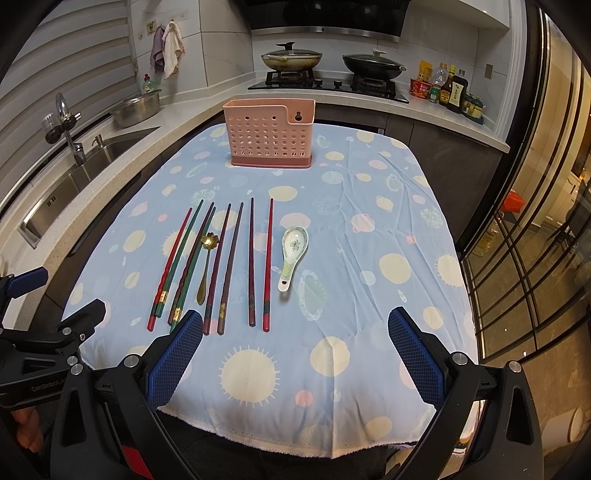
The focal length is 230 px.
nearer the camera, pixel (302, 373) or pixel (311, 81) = pixel (302, 373)
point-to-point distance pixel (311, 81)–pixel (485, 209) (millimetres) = 1154
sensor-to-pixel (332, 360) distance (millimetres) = 228
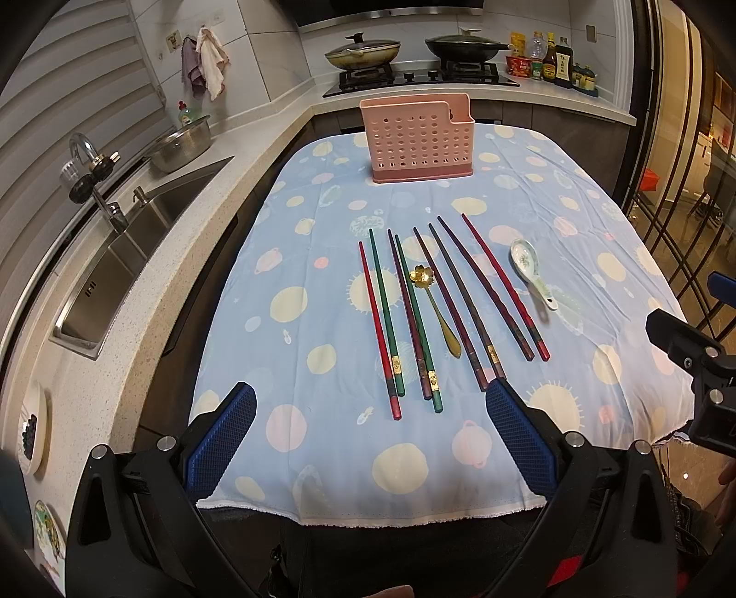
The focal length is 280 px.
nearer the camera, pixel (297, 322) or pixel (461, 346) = pixel (461, 346)
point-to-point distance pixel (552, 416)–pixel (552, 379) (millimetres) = 38
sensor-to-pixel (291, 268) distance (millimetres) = 371
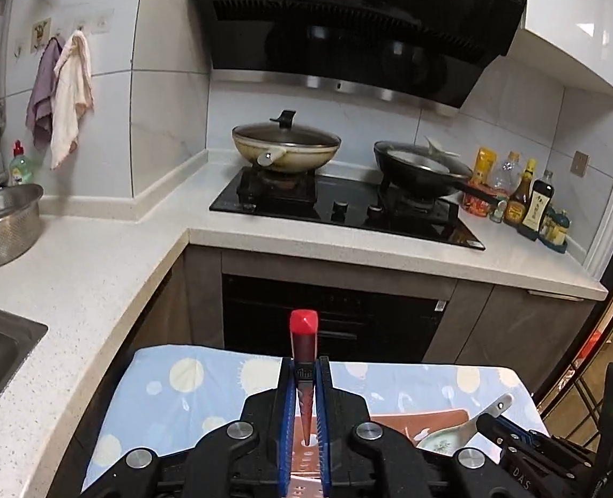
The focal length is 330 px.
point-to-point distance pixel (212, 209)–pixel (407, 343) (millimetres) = 639
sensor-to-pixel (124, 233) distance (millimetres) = 644
